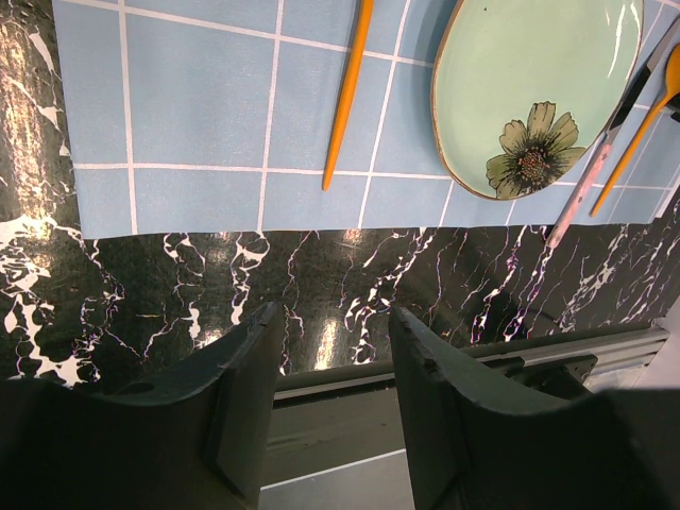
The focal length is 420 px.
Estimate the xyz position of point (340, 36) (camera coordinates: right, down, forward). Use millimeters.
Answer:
(-1, -140, 259)

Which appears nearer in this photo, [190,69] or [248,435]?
[248,435]

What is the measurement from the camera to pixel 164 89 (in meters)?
0.234

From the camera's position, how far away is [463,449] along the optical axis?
6.6cm

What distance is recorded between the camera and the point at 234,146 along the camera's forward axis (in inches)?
10.49

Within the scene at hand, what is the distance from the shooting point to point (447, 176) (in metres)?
0.350

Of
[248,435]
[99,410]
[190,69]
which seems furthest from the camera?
[190,69]

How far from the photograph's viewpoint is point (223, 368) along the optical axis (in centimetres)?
8.6

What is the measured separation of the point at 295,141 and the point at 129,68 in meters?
0.105

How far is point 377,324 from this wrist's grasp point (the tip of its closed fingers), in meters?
0.268

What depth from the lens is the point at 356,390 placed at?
451 mm

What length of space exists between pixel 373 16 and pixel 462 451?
0.268m

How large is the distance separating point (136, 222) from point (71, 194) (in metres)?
0.038

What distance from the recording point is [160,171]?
0.255 meters

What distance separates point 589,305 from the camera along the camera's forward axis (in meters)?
0.569

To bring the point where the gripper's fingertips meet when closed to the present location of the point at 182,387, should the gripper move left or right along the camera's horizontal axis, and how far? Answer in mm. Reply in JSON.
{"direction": "left", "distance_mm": 26}

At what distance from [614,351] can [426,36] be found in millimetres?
637

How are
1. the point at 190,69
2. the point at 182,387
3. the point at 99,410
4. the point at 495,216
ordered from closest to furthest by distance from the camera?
the point at 99,410, the point at 182,387, the point at 190,69, the point at 495,216

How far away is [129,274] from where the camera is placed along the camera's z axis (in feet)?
0.923

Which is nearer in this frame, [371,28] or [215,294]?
[371,28]

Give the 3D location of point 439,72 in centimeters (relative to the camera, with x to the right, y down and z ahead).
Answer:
(6.5, -12.4, 27.5)

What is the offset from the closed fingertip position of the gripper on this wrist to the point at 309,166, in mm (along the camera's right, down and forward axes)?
(-21, -85, 145)

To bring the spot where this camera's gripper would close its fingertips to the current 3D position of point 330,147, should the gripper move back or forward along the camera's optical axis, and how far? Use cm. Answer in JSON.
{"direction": "forward", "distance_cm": 14.2}

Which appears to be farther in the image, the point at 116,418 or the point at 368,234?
the point at 368,234

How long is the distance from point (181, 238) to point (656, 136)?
1.600 ft

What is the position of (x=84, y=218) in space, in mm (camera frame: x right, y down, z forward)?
(-155, -25, 248)

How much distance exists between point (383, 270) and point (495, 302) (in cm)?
17.4
